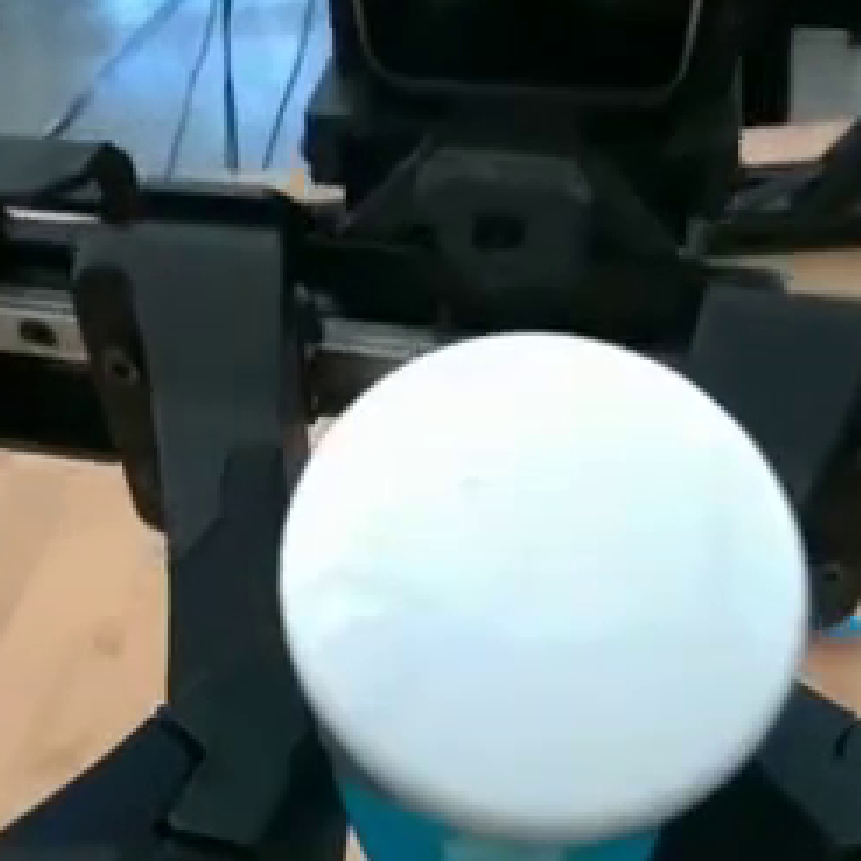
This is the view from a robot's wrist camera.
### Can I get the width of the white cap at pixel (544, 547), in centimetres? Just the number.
2.3

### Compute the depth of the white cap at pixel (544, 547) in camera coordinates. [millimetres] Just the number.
50

